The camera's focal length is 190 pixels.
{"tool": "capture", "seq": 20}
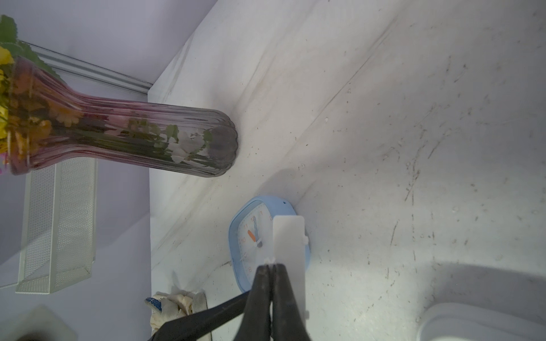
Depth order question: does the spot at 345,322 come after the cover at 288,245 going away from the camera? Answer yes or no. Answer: Yes
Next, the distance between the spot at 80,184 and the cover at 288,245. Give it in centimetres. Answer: Approx. 48.9cm
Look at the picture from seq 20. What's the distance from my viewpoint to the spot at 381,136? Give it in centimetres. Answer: Approx. 17.1cm
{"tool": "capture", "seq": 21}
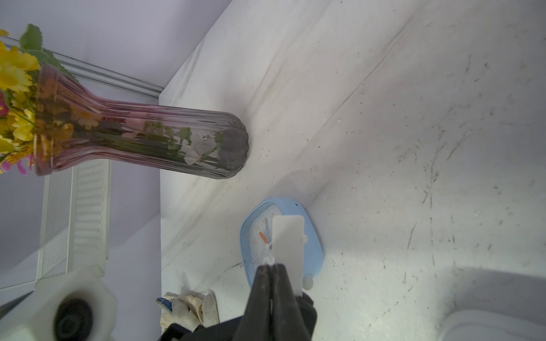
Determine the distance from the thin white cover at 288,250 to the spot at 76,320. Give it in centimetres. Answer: Approx. 10.0cm
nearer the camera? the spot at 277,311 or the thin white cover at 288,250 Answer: The spot at 277,311
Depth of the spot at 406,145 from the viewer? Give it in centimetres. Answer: Approx. 16.3cm
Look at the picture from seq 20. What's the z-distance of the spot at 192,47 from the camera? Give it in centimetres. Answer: Approx. 42.0cm
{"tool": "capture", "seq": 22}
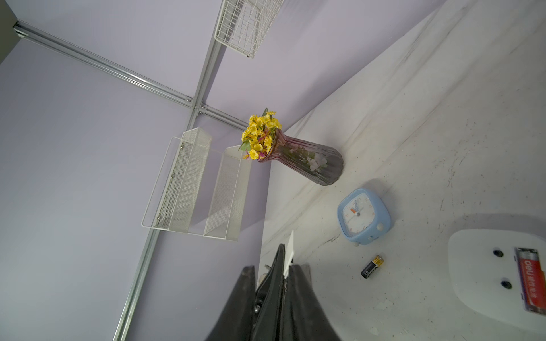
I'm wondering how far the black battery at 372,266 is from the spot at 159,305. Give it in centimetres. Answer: Approx. 65.1cm
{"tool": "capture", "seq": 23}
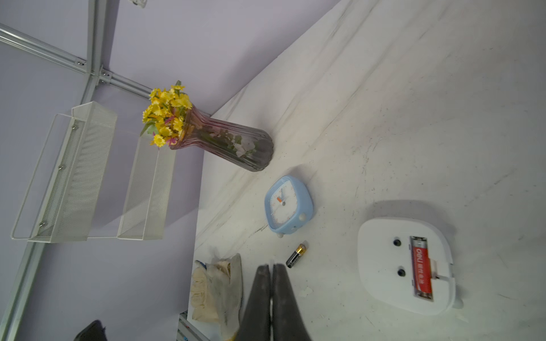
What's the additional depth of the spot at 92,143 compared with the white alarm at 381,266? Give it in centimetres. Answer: Approx. 27.8cm
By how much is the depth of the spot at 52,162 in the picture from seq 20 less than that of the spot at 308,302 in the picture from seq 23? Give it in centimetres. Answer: 14.8cm
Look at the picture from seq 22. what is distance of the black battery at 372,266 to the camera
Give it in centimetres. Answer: Approx. 35.9cm
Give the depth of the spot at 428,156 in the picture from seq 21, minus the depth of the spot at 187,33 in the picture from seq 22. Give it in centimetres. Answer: -40.5cm
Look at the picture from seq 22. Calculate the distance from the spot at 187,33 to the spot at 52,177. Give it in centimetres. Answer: Approx. 57.1cm
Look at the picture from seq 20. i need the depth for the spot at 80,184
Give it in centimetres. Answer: Approx. 38.7cm
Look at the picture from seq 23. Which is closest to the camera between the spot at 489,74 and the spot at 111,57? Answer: The spot at 489,74
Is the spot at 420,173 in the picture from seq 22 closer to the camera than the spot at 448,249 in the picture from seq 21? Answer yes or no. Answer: No
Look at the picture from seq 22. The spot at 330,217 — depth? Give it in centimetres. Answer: Approx. 49.9cm
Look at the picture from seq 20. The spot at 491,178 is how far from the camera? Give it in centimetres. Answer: Approx. 12.8cm
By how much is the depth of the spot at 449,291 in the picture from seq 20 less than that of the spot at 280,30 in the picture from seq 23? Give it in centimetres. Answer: 35.9cm
